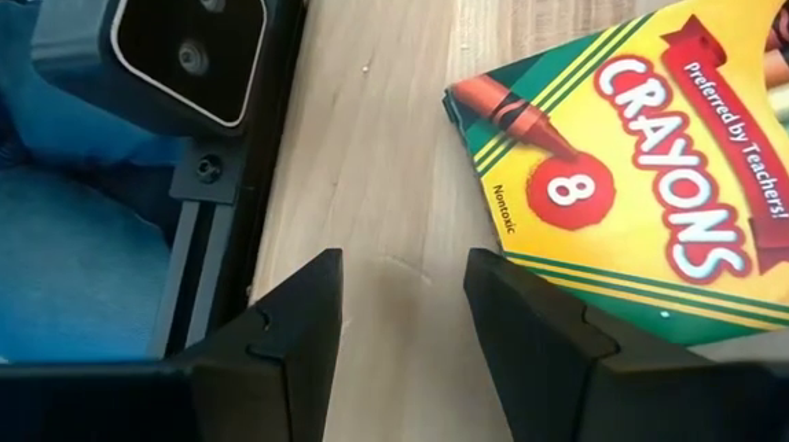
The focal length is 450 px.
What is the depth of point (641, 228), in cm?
8.5
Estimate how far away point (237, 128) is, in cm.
12.3
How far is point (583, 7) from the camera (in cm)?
11.8
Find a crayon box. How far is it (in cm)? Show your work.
Pixel: (641, 161)
Opposite edges: (624, 22), (737, 336)
Apparent size = sqrt((737 - 624)**2 + (336 - 22)**2) = 334 px
Actual size ~ 6.6 cm
Depth = focal length * actual size / apparent size = 450 * 6.6 / 334 = 8.9 cm
